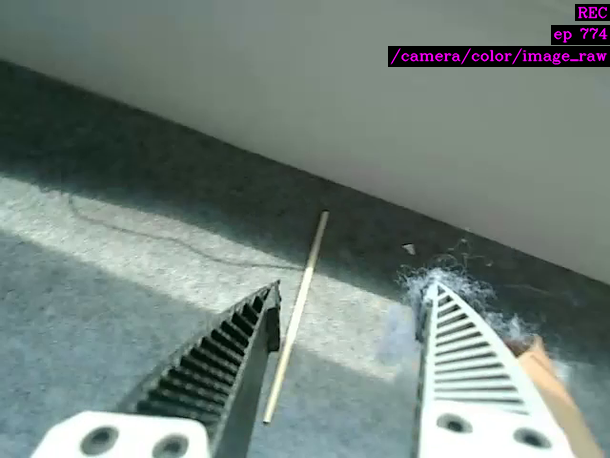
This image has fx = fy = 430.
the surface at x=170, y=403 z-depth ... 0.086 m
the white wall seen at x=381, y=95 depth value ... 0.327 m
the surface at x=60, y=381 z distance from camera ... 0.291 m
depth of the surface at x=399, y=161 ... 0.382 m
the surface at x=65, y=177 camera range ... 0.365 m
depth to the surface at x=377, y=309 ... 0.370 m
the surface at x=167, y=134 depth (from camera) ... 0.410 m
